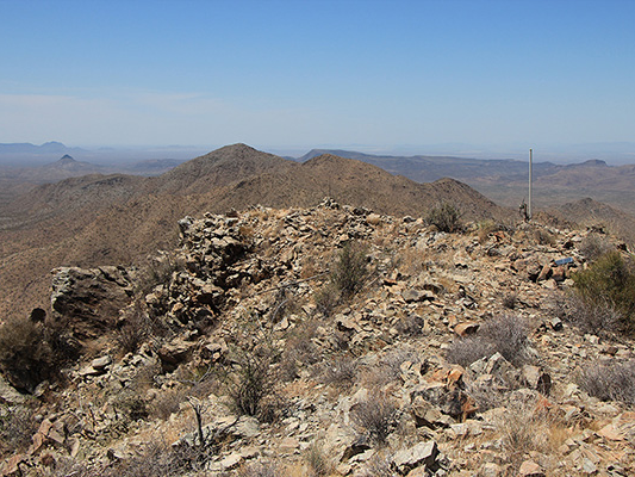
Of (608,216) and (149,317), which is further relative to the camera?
(608,216)

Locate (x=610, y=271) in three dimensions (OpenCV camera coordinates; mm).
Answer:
(4864, 543, 6307)

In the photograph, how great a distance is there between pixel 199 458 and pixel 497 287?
5.66 m

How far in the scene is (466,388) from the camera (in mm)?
4168

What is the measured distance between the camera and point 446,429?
3.69 meters

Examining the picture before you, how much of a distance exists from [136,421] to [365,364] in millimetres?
4528

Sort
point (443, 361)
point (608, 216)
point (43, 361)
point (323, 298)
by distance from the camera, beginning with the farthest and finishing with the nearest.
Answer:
point (608, 216)
point (43, 361)
point (323, 298)
point (443, 361)

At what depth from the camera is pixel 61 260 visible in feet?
119

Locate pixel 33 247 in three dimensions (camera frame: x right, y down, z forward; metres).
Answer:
(-33.55, 1.05, 46.18)

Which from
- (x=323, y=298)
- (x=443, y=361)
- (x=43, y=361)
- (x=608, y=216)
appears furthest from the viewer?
(x=608, y=216)

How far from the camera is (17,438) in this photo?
7.30 meters

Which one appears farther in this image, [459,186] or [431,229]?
[459,186]

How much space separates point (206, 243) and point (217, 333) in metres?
3.33

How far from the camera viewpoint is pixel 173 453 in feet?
14.7

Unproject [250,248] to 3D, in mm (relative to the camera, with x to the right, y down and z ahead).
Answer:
(-2032, 308, 11795)

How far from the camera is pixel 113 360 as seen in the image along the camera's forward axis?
1044 centimetres

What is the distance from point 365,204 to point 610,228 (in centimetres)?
2816

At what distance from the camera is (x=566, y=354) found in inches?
200

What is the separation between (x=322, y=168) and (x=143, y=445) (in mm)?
46781

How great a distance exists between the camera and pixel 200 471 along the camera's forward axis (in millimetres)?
4230

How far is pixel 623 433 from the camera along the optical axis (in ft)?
10.5

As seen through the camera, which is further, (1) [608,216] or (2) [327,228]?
(1) [608,216]

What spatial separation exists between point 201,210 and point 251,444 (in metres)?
38.8
